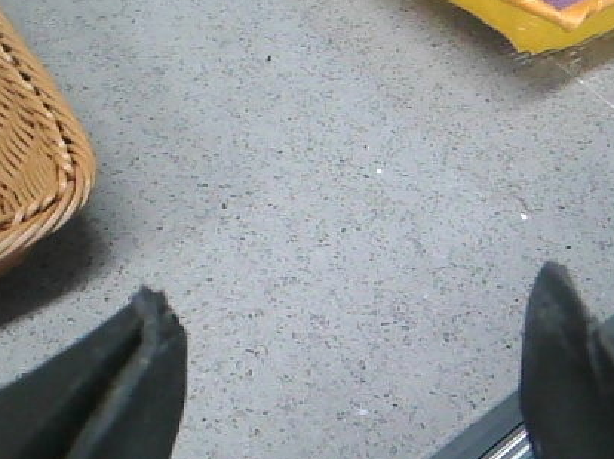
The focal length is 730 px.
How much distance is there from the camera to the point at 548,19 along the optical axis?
1.175 feet

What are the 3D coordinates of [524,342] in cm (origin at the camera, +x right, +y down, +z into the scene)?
(3.4, 1.8, 11.3)

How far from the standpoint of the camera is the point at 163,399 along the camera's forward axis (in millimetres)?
105

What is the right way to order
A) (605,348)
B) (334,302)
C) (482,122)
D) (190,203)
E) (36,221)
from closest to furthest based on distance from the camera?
(605,348) < (36,221) < (334,302) < (190,203) < (482,122)

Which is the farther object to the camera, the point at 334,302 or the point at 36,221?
the point at 334,302

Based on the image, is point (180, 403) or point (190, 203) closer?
point (180, 403)

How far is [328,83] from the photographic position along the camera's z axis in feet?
1.417

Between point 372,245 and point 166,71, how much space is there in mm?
170

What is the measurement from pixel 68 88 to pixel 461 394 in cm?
27.5

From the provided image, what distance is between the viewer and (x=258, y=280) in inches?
13.72

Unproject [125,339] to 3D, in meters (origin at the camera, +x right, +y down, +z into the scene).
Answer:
(-0.023, 0.014, 0.097)

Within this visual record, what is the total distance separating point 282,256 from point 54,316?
10.4 cm

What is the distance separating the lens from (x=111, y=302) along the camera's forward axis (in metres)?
0.341

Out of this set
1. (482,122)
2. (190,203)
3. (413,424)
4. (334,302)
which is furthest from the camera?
(482,122)

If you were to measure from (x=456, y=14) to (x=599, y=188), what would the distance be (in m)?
0.163

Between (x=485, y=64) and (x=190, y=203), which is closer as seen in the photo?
(x=190, y=203)

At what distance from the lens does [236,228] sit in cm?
36.6

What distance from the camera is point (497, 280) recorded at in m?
0.349

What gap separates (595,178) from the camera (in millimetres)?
390

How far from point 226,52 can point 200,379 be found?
8.45 inches

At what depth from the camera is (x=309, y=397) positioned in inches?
12.36

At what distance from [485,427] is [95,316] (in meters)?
0.179

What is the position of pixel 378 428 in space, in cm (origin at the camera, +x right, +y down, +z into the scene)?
(3.0, 8.2, 30.6)
